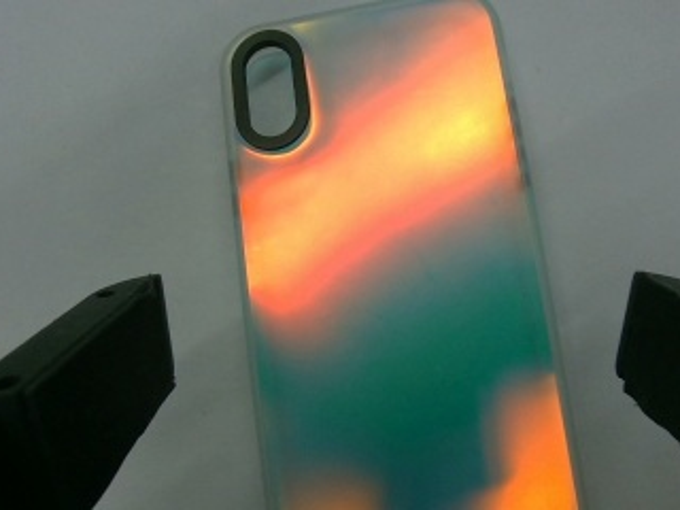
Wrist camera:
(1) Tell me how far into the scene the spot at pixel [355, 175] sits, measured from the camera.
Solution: It's about 12.4 centimeters away.
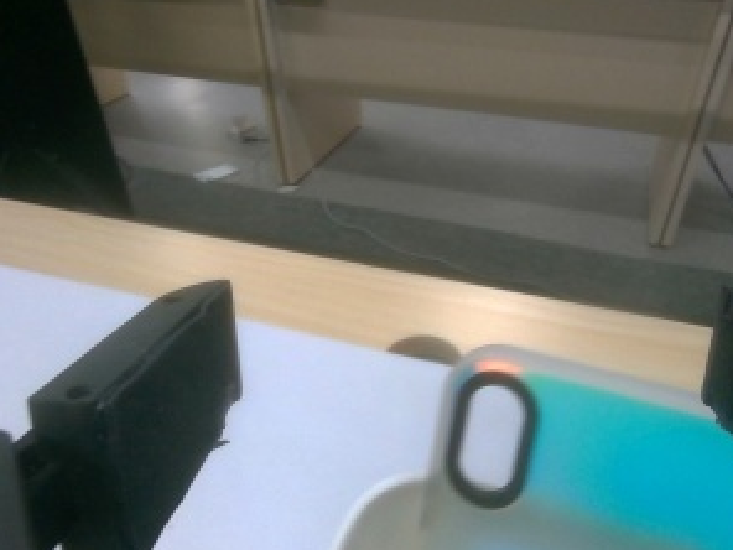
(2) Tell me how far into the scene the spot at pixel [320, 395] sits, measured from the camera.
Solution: It's about 28.9 centimeters away.
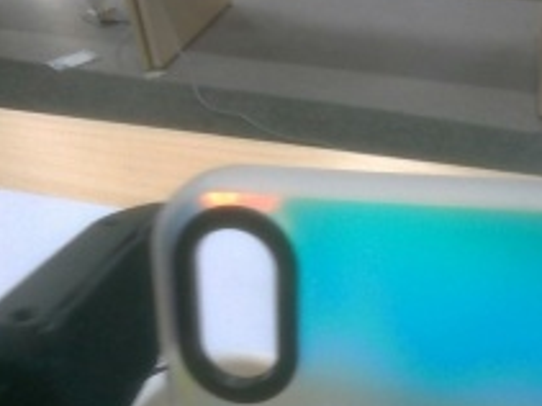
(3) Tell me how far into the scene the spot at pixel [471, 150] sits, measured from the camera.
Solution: It's about 137.1 centimeters away.
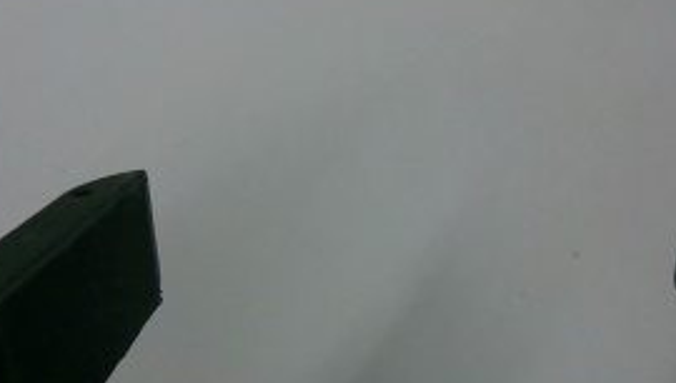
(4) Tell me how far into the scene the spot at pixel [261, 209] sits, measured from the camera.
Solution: It's about 20.1 centimeters away.
